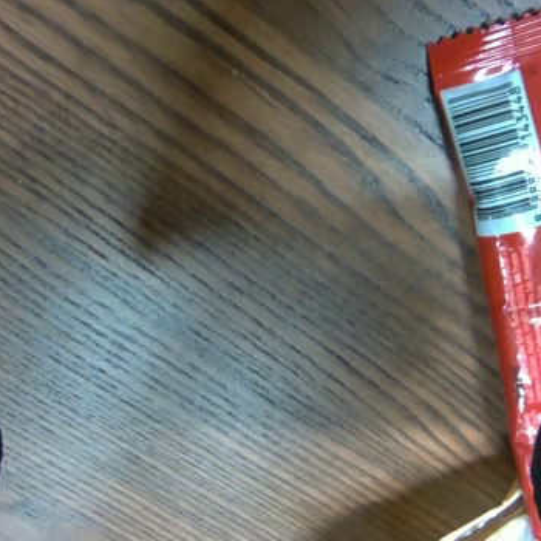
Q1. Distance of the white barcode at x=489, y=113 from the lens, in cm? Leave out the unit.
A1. 10.3

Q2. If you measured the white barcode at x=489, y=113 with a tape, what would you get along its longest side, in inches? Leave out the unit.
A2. 1.3

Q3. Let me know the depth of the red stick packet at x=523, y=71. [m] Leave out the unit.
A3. 0.100

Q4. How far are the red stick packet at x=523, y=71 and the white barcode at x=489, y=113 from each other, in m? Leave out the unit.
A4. 0.010

